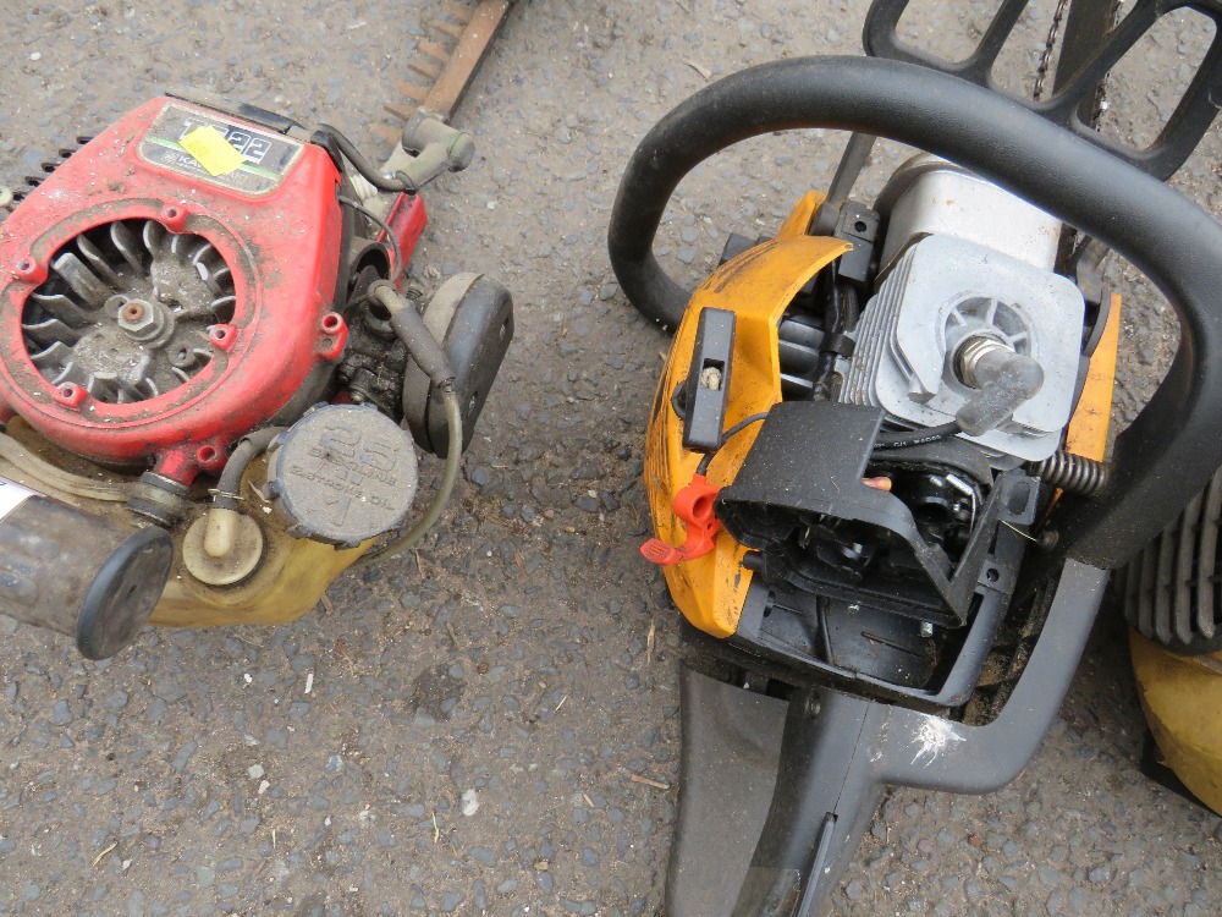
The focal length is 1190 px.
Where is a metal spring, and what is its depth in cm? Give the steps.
Location: (1072, 473)
Endpoints: (1029, 465), (1106, 479)
Size in the image = sqrt((1106 - 1029)^2 + (479 - 465)^2) = 78 px
Real size: about 2.9 cm
Depth = focal length * real size / size in the image = 1190 * 2.9 / 78 = 44.2 cm
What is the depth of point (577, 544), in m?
0.588
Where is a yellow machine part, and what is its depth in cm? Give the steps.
Location: (748, 397)
Endpoints: (682, 610), (807, 196)
Size in the image = sqrt((807 - 682)^2 + (610 - 196)^2) = 432 px
Real size: about 16.5 cm
Depth = focal length * real size / size in the image = 1190 * 16.5 / 432 = 45.5 cm
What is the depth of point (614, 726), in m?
0.565
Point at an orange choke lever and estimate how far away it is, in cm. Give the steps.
Location: (693, 522)
Endpoints: (664, 566), (711, 484)
Size in the image = sqrt((711 - 664)^2 + (566 - 484)^2) = 95 px
Real size: about 3.5 cm
Depth = focal length * real size / size in the image = 1190 * 3.5 / 95 = 43.8 cm
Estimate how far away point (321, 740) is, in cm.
55.1
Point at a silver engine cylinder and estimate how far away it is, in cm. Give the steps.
Location: (964, 318)
Endpoints: (862, 318), (1077, 367)
Size in the image = sqrt((1077 - 862)^2 + (367 - 318)^2) = 221 px
Real size: about 7.8 cm
Depth = focal length * real size / size in the image = 1190 * 7.8 / 221 = 42.0 cm
